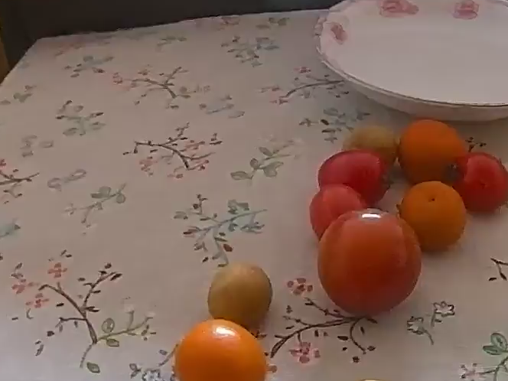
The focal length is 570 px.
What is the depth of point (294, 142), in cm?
32.8
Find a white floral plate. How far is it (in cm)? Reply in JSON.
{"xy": [419, 50], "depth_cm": 38.5}
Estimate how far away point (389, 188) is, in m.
0.29
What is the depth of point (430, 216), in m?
0.25
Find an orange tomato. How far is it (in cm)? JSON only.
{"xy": [219, 357], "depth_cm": 19.8}
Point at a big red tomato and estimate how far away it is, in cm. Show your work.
Location: (368, 250)
Endpoints: (369, 210), (369, 314)
Size in the image = 314 - 210 = 104 px
Actual size ≈ 4.1 cm
Distance from the camera = focal length × actual size / size in the image = 570 × 4.1 / 104 = 22.5 cm
